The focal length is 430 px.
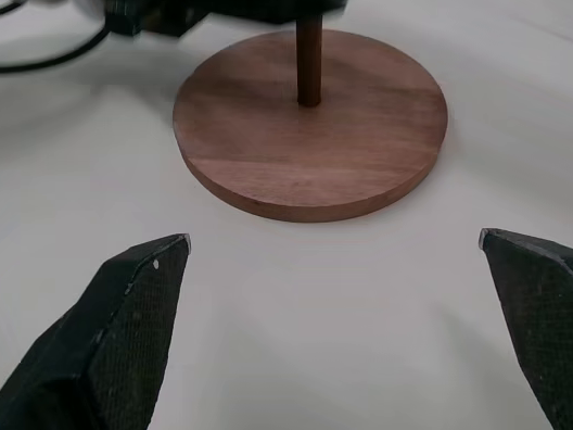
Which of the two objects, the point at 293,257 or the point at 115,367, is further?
the point at 293,257

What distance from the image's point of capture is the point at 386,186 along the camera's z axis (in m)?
0.189

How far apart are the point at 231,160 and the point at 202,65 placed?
0.077m

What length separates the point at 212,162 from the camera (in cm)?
20.0

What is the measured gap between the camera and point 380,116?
21.8cm

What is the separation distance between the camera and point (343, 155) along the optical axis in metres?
0.201

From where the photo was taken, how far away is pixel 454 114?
23.3 cm

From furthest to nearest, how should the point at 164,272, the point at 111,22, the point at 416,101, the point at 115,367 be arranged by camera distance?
the point at 416,101 → the point at 111,22 → the point at 164,272 → the point at 115,367

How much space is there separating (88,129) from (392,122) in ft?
0.526

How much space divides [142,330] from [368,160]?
14.7cm

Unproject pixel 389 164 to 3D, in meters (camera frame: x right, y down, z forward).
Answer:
(0.048, -0.023, 0.197)

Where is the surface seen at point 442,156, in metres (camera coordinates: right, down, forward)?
(0.079, -0.029, 0.213)

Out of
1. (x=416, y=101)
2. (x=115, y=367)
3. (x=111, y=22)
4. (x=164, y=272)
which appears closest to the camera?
(x=115, y=367)

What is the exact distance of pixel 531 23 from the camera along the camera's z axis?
29.1 centimetres

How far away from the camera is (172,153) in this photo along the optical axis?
21.8cm

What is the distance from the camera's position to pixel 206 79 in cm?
23.6

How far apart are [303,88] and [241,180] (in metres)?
0.061

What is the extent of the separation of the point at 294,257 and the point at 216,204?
0.046 metres

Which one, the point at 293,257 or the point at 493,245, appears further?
the point at 293,257

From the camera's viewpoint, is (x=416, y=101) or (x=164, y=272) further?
(x=416, y=101)

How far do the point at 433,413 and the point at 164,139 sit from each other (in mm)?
177

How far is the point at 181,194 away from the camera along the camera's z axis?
201 millimetres

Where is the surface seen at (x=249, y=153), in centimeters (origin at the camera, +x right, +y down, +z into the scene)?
(-1.7, -2.9, 20.3)
